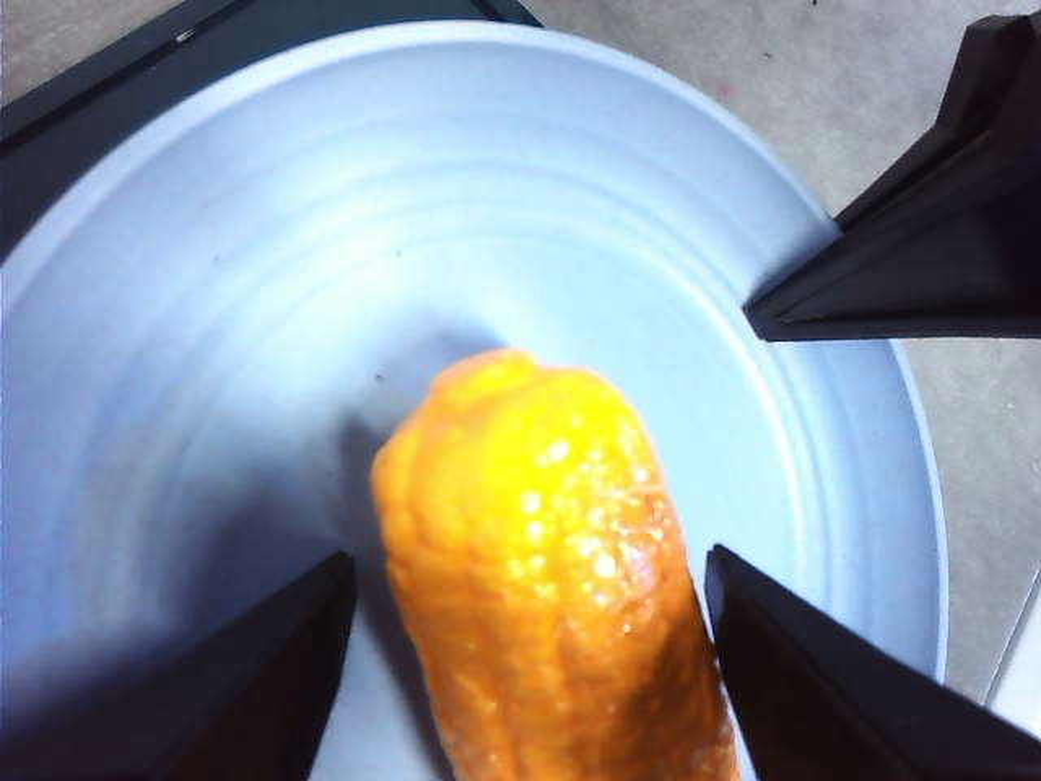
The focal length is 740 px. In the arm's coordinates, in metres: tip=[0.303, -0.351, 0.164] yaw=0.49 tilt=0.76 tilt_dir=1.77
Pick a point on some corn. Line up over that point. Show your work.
Corn: at (545, 588)
Where the gripper would land: (538, 568)
Offset right in the picture ≈ -0.004 m
Offset up in the picture ≈ -0.006 m
Picture right, in the arm's axes = (cos(yaw), sin(yaw)) = (cos(0.49), sin(0.49)) = (0.882, 0.471)
Picture up, in the arm's axes = (-sin(yaw), cos(yaw)) = (-0.471, 0.882)
Move = offset right × picture right + offset up × picture up = -0.004 × (0.882, 0.471) + (-0.006) × (-0.471, 0.882) = (-0.001, -0.007) m
New position = tip + move = (0.303, -0.351) + (-0.001, -0.007) = (0.302, -0.358) m
Distance to move = √((-0.001)² + (-0.007)²) = 0.007 m
Lined up already (within 0.02 m)? 0.007 < 0.02, so yes
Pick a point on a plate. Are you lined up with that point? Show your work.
Plate: at (246, 277)
Where the gripper would land: (538, 568)
Offset right in the picture ≈ -0.052 m
Offset up in the picture ≈ 0.051 m
Picture right, in the arm's axes = (cos(yaw), sin(yaw)) = (cos(0.49), sin(0.49)) = (0.882, 0.471)
Picture up, in the arm's axes = (-sin(yaw), cos(yaw)) = (-0.471, 0.882)
Move = offset right × picture right + offset up × picture up = -0.052 × (0.882, 0.471) + 0.051 × (-0.471, 0.882) = (-0.070, 0.020) m
New position = tip + move = (0.303, -0.351) + (-0.070, 0.020) = (0.233, -0.331) m
Distance to move = √((-0.070)² + 0.020²) = 0.073 m
Lined up (within 0.02 m)? 0.073 ≥ 0.02, so no
